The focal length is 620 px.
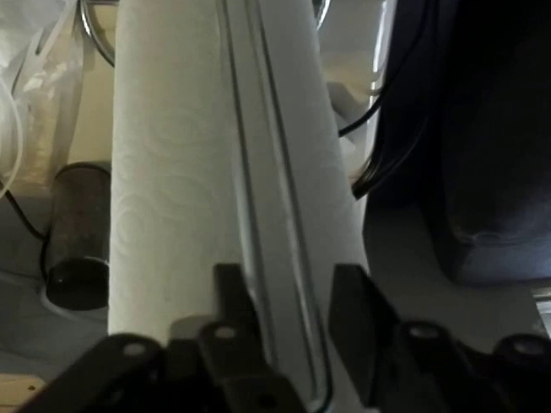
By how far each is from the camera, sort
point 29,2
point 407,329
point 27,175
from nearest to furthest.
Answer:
point 407,329, point 29,2, point 27,175

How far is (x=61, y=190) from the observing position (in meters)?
0.40

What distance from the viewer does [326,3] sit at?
32.9cm

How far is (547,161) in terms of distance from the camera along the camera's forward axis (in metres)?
0.77

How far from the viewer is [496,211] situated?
0.81 m

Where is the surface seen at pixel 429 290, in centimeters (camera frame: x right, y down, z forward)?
(22.9, 12.8, 98.0)

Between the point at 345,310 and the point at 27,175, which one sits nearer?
the point at 345,310

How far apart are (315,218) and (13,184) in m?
0.29

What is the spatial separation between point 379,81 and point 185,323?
10.18 inches

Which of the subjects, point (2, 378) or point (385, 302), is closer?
point (385, 302)

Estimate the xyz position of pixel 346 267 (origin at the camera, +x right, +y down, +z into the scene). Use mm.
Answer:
(18, 16, 165)

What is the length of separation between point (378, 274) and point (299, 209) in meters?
0.83

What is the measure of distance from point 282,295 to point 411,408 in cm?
5.4

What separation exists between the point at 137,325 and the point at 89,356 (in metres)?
0.06

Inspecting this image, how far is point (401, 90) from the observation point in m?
0.82

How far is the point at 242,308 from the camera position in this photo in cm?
14.0

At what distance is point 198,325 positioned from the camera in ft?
0.53

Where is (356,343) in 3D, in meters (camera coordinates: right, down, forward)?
(0.019, 0.032, 0.148)

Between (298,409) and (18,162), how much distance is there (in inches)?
12.79

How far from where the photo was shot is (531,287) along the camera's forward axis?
0.99 meters

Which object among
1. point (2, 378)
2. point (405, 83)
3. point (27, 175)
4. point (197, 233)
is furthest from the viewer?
point (405, 83)

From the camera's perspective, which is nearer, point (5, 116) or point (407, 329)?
point (407, 329)

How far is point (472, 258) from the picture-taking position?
0.87 m
